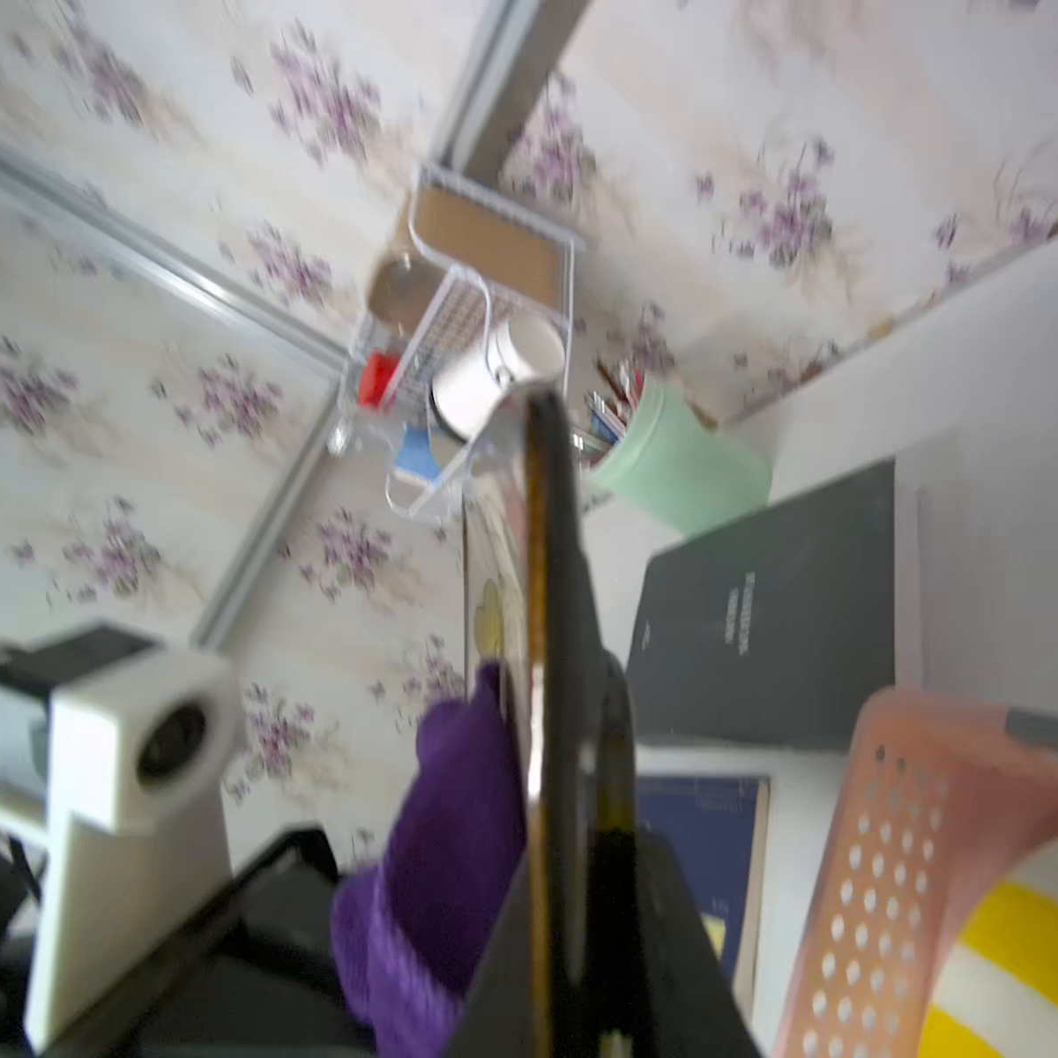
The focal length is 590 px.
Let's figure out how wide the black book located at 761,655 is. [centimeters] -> 17.5 cm
